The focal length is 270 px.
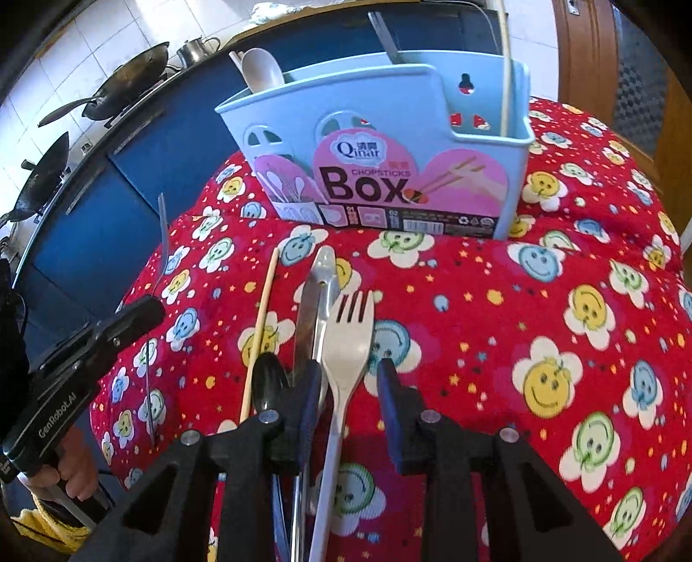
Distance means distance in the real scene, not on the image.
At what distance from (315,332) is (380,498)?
93mm

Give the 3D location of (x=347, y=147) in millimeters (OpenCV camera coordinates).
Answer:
(0, -82, 126)

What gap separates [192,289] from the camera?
204mm

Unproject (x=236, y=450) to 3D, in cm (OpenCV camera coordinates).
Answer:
(-3.1, 4.2, 6.1)

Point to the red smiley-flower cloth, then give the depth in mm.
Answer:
(562,303), 110 mm

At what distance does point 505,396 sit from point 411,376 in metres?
0.05

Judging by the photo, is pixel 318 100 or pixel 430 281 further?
pixel 430 281

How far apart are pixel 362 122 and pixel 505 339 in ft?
0.42

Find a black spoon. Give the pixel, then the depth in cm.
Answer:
(268, 385), 12.5 cm

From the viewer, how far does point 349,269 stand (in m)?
0.16

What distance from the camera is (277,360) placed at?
0.436ft

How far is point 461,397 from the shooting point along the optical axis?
0.353 ft

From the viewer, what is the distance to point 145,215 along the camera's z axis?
1.635ft

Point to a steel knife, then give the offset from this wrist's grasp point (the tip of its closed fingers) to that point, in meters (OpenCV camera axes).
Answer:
(305, 320), offset (-0.024, -0.025, 0.018)

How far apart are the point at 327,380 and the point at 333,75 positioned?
0.15m

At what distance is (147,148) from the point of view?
1.311 feet

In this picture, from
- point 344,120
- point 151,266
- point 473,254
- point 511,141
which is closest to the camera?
point 511,141

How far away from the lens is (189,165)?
19.57 inches

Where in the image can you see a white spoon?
(260, 69)

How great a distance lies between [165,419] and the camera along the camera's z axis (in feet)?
0.48

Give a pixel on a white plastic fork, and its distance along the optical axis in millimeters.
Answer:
[349, 329], 135 millimeters

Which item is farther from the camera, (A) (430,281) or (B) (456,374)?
(A) (430,281)

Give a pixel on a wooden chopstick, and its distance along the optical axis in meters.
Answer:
[259,329], 0.158 meters
